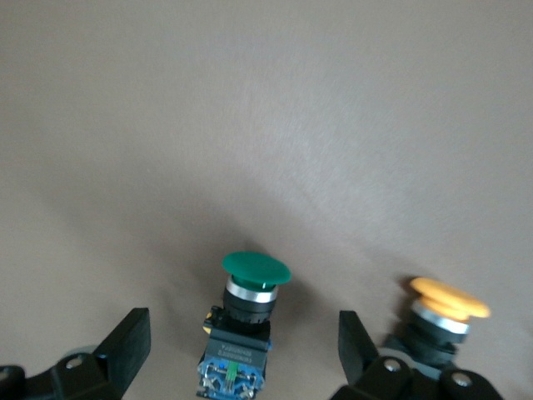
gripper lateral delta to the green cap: right 0.4 cm
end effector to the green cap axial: 1.3 cm
